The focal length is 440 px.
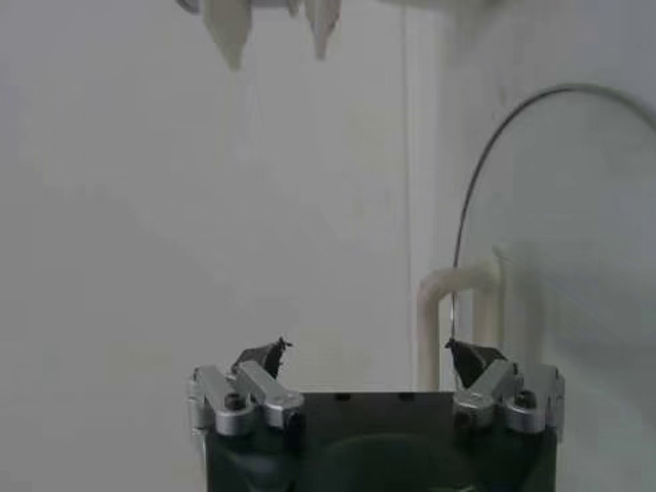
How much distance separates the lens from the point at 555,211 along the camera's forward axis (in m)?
0.249

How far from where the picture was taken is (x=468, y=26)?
37.0 cm

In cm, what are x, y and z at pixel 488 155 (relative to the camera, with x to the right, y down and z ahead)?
(12.5, -7.0, 33.8)

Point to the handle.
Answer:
(429, 321)

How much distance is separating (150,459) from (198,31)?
0.554 metres

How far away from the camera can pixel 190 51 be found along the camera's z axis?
1.901 ft

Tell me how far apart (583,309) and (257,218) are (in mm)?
428

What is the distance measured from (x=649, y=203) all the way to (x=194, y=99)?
1.752 ft

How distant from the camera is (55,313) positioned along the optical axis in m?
0.559

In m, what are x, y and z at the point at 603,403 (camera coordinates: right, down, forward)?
(0.134, 0.076, 0.207)

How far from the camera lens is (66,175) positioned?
564 millimetres

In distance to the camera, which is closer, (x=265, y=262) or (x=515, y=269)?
(x=515, y=269)

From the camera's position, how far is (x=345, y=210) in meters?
0.593

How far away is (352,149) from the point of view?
595 mm

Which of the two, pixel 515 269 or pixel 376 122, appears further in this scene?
pixel 376 122

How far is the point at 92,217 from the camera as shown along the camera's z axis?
0.565 m

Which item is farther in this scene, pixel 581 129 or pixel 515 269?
pixel 515 269

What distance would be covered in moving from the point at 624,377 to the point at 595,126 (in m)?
0.121
